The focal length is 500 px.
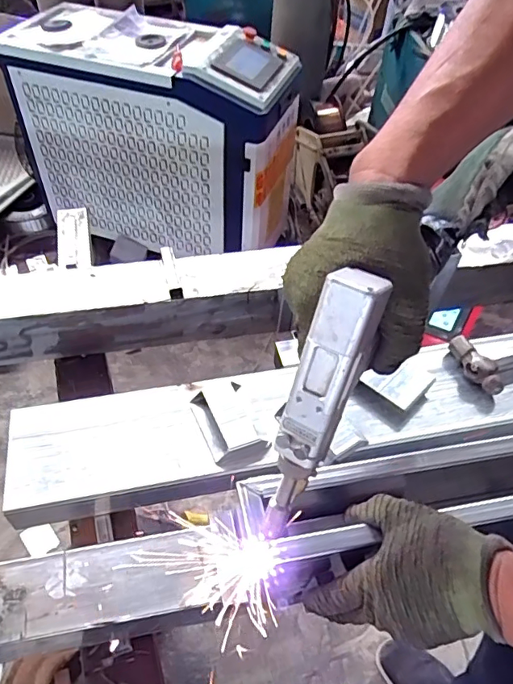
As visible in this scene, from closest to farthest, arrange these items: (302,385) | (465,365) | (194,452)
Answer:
(302,385), (194,452), (465,365)

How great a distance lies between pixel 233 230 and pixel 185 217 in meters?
0.170

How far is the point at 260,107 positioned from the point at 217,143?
15.8 cm

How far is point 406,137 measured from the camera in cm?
34.2

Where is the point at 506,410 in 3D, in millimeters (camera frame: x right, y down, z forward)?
(337, 95, 696)

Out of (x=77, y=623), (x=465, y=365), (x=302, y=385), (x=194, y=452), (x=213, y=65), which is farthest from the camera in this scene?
(x=213, y=65)

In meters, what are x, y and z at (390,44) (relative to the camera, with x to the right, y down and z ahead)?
(0.486, -1.083, 1.915)

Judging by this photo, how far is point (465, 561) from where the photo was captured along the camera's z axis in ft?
1.239

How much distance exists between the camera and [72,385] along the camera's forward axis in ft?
2.507

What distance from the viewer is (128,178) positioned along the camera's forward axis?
1660 mm

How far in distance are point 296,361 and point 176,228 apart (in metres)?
1.142

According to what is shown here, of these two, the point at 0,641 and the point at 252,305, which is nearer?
the point at 0,641

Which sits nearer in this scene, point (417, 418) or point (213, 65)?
point (417, 418)

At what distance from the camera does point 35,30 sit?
1.499 metres

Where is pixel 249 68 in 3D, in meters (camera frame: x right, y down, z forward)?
(-0.023, -0.761, 1.438)

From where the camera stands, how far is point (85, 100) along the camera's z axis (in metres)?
1.519

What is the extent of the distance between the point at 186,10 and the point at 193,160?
1.093 meters

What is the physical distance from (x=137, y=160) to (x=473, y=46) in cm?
141.3

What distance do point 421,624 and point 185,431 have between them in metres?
0.352

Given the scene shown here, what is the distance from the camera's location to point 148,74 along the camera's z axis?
4.609ft

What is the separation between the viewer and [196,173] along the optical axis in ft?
5.163

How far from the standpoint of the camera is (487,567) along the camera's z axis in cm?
37.1

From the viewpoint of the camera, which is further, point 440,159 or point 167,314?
point 167,314
